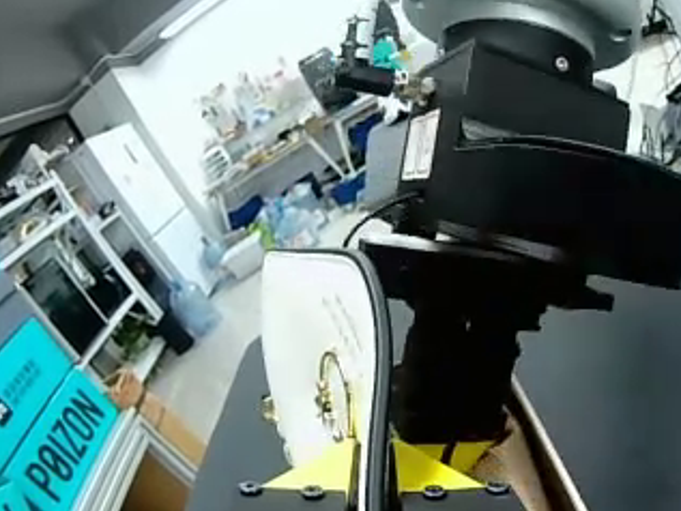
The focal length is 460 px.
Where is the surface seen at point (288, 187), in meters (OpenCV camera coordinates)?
(-0.544, -0.713, 4.739)

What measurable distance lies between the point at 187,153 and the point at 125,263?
5.895 feet

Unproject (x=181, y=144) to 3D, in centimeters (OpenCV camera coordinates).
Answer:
(-188.3, -132.0, 505.3)

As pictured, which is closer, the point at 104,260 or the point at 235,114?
the point at 104,260

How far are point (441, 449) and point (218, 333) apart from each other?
3603mm

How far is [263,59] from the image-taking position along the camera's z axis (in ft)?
15.858

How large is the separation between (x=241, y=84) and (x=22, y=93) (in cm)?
257.0

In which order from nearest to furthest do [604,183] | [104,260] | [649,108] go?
[604,183] → [649,108] → [104,260]

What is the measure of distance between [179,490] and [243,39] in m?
4.942

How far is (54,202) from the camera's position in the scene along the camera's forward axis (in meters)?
3.411

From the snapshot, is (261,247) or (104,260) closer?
(104,260)

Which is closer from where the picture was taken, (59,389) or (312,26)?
(59,389)

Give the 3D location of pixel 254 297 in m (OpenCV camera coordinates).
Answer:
(-0.720, 0.343, 3.750)

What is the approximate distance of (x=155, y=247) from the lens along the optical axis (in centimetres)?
399.5

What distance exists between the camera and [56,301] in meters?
2.960

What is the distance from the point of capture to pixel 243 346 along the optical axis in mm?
3074

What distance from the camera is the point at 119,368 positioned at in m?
3.603

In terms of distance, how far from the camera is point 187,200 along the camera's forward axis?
483.1 centimetres

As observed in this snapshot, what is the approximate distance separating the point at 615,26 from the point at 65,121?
6.031 meters

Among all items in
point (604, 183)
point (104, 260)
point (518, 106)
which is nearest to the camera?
point (604, 183)

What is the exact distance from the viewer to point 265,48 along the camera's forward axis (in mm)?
4783

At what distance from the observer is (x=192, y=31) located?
4.760 metres

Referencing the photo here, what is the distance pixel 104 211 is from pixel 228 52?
2376 millimetres
